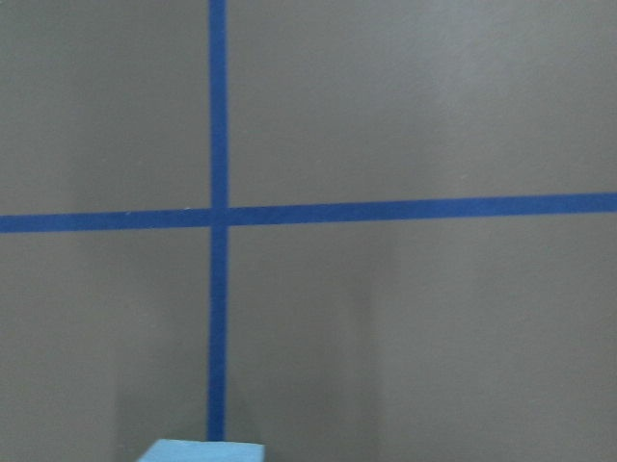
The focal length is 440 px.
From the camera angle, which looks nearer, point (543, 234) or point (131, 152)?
point (543, 234)

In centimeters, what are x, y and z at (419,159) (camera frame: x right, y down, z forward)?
(6.0, -3.8, 23.9)

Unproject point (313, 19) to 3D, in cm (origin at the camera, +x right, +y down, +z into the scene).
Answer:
(0.3, -11.7, 24.6)

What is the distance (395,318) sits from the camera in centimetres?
23.7

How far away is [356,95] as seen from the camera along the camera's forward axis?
0.797ft

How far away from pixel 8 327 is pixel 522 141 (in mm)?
305

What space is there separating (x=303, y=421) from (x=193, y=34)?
223mm

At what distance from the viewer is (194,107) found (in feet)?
0.821

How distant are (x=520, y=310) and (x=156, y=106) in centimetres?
22.7

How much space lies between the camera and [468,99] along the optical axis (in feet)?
0.780

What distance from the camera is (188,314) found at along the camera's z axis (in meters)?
0.246

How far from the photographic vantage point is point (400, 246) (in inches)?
9.38

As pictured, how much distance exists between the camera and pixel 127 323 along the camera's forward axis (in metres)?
0.249

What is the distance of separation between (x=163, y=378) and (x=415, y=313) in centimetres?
14.3

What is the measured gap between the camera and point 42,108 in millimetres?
258

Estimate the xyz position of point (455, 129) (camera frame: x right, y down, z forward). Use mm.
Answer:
(79, -54, 238)

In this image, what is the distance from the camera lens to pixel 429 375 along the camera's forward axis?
0.235 m

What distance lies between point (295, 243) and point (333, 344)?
0.191 ft

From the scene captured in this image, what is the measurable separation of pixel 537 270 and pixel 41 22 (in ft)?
1.025
